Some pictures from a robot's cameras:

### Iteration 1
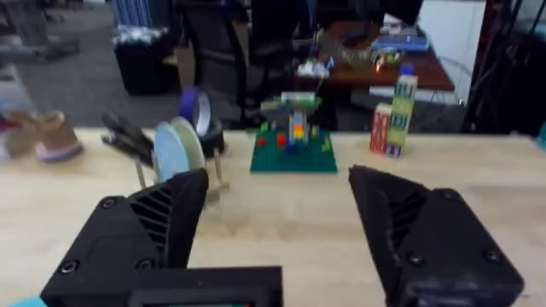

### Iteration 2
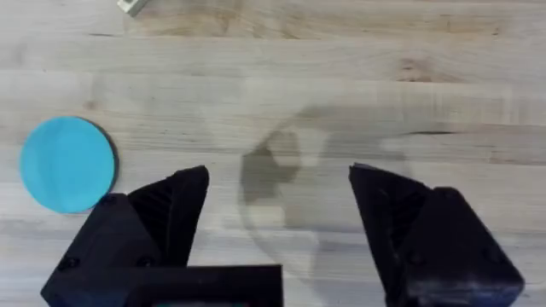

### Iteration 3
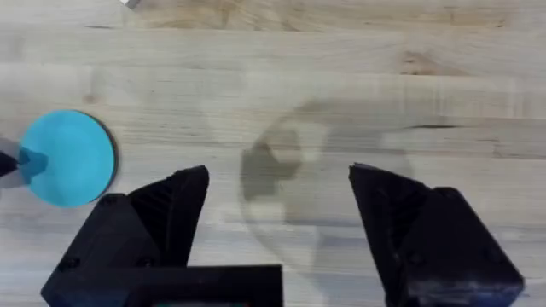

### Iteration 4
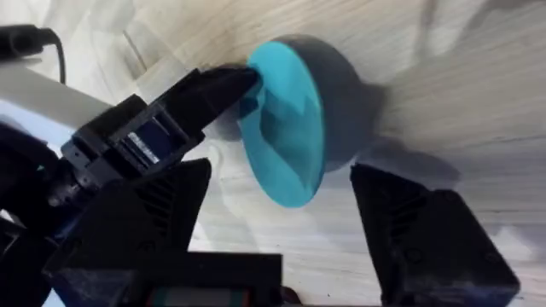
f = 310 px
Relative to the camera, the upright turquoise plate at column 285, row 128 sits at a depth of 0.21 metres.
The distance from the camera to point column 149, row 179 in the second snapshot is 0.38 metres.
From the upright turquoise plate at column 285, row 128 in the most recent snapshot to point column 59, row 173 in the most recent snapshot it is 0.17 metres.
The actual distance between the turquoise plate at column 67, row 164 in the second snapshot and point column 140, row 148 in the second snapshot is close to 0.09 metres.
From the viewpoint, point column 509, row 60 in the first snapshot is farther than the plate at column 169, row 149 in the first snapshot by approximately 1.48 metres.
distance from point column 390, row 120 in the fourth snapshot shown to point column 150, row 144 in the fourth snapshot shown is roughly 0.15 metres
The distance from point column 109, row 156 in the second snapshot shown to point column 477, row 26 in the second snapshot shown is 0.45 metres.
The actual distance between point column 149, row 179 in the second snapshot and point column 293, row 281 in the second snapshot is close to 0.21 metres.
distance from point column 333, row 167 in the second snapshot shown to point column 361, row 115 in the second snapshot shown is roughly 0.07 metres
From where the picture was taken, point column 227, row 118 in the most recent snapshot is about 0.29 metres away.
